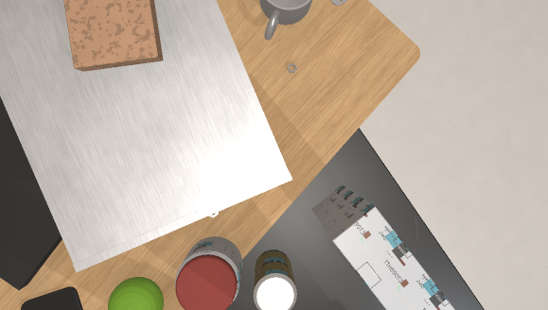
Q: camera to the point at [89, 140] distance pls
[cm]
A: Close to 44.5 centimeters.
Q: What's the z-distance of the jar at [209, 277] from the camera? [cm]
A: Depth: 63.9 centimeters.
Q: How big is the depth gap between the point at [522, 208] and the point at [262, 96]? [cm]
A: 80.4 centimeters behind.
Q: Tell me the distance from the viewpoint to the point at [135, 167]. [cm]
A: Approximately 44.6 centimeters.
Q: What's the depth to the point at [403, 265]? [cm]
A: Somewhere near 53.3 centimeters.
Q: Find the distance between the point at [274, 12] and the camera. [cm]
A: The camera is 66.1 centimeters from the point at [274, 12].
